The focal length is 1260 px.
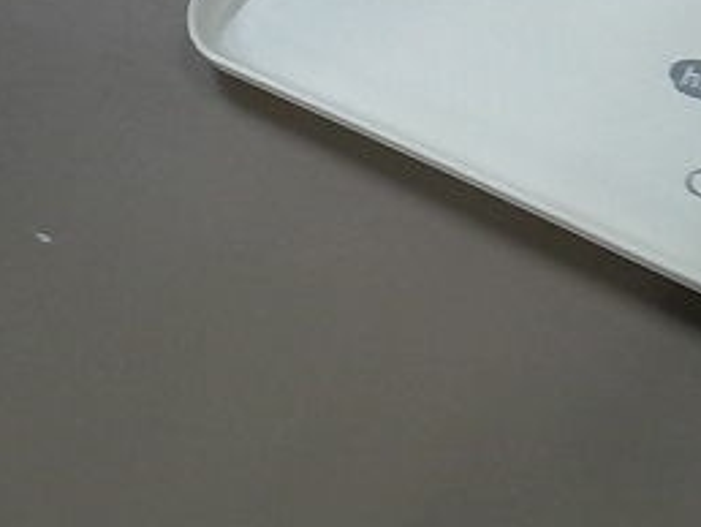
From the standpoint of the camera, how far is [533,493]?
386mm

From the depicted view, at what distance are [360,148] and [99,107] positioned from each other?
0.387 feet

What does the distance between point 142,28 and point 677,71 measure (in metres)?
0.23

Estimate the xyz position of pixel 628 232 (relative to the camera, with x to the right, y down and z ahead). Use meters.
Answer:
(0.094, -0.011, 0.421)

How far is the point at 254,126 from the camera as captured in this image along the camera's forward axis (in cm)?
49.1

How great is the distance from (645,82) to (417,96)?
85mm

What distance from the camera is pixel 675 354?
0.40 metres

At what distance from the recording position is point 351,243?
45.2 centimetres

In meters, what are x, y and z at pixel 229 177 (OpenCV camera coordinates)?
(-0.046, -0.033, 0.482)

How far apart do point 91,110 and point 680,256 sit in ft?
0.81

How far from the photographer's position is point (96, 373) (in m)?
0.45

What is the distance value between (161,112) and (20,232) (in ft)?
0.24

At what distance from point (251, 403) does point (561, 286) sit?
0.11 meters

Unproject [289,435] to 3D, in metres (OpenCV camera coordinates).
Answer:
(-0.020, 0.058, 0.419)

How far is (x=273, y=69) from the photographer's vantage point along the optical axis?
50.0cm

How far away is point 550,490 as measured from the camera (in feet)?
1.26

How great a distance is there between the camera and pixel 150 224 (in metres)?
0.48

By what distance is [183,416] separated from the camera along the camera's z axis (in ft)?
1.42
